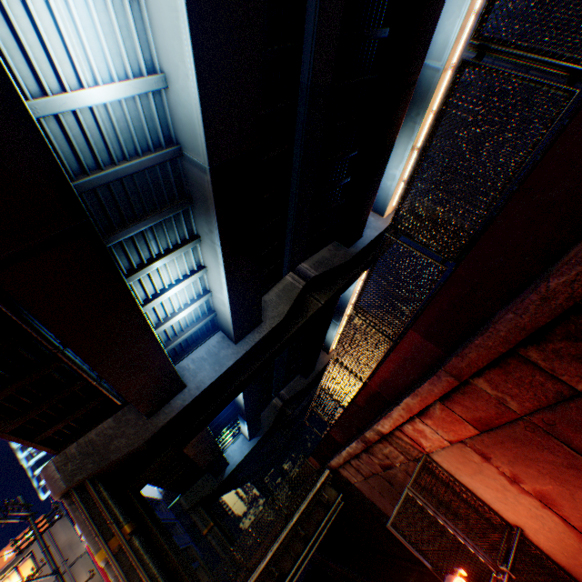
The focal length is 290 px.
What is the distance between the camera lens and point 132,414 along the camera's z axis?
13781 millimetres

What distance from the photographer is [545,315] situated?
3.71 m

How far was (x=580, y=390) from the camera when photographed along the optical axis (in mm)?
4121

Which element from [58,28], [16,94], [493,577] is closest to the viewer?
[16,94]

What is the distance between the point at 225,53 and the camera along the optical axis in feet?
22.1

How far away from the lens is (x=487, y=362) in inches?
186

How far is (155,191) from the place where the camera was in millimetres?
9172

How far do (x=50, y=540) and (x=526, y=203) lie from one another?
101 ft

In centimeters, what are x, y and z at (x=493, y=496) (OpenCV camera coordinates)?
(492, 501, 708)

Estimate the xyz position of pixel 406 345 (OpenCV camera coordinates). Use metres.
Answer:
(2.53, 1.18, 6.35)

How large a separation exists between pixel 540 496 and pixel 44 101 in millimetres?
12855

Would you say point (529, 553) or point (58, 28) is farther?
point (529, 553)

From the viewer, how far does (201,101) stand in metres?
6.96

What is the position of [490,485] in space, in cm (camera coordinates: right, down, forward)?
(473, 460, 689)

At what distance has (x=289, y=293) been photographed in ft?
62.3

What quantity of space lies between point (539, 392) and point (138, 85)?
1016 centimetres

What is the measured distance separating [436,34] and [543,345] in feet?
64.0

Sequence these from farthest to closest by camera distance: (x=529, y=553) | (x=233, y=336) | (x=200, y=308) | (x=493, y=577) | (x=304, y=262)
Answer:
(x=304, y=262), (x=233, y=336), (x=200, y=308), (x=529, y=553), (x=493, y=577)

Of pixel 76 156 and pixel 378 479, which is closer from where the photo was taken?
pixel 76 156

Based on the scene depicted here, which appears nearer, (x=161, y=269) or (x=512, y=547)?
(x=512, y=547)

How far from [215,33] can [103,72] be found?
2.67 m

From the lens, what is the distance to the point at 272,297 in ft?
61.2

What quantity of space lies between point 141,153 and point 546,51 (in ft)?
28.1
